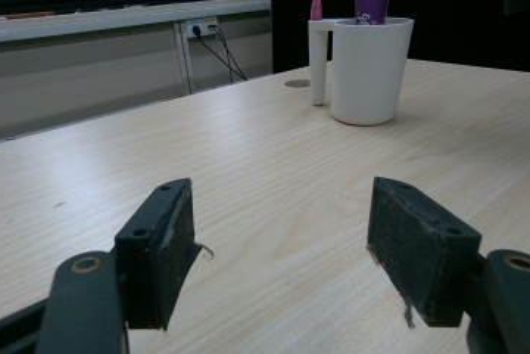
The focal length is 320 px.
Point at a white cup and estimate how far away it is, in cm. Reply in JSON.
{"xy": [371, 47], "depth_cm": 29.2}
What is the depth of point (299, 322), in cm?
14.5
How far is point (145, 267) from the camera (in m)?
0.070
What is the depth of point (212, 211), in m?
0.224
